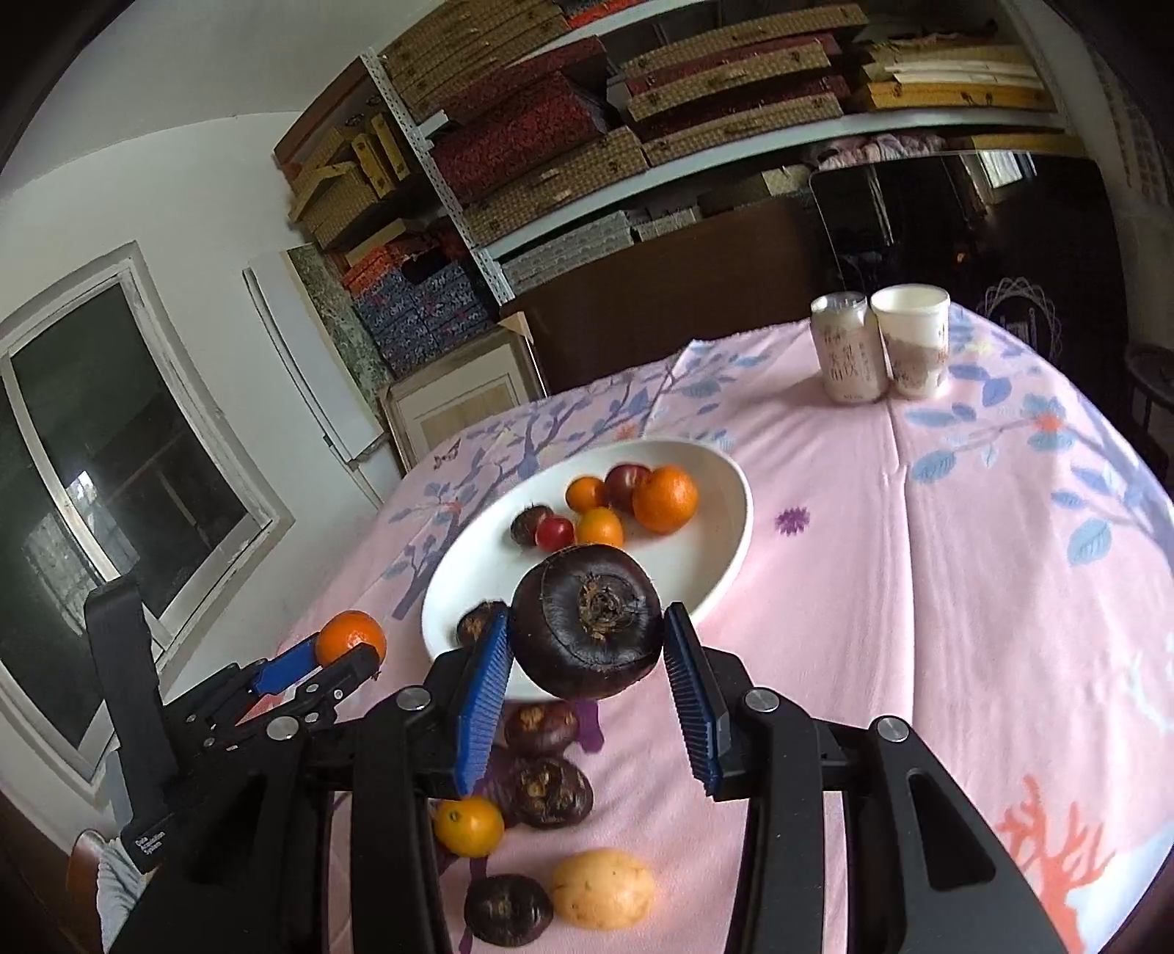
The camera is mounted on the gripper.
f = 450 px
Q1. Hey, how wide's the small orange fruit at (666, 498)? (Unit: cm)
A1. 4.7 cm

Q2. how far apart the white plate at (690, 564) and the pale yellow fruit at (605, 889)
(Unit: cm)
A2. 20.2 cm

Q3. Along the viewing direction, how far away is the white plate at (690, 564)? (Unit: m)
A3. 0.286 m

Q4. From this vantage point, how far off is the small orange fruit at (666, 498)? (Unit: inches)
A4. 11.9 in

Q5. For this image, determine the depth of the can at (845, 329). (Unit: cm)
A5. 31.0 cm

